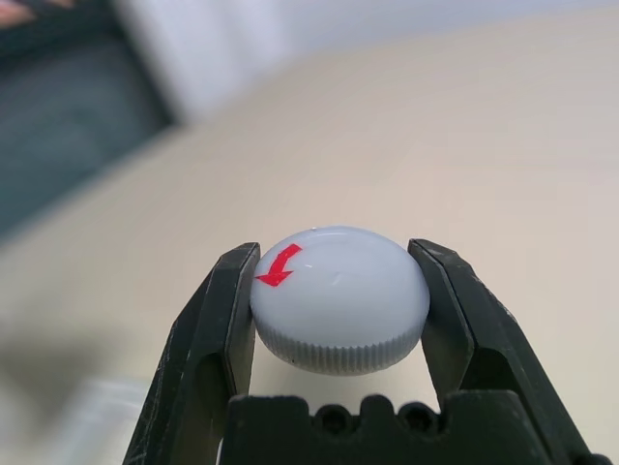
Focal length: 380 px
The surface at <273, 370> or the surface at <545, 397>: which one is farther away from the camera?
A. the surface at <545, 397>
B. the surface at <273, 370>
B.
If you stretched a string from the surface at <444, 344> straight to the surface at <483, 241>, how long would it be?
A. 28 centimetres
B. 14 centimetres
A.
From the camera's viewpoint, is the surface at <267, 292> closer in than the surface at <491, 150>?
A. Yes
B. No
A.
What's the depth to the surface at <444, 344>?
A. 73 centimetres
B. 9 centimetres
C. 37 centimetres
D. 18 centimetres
B.
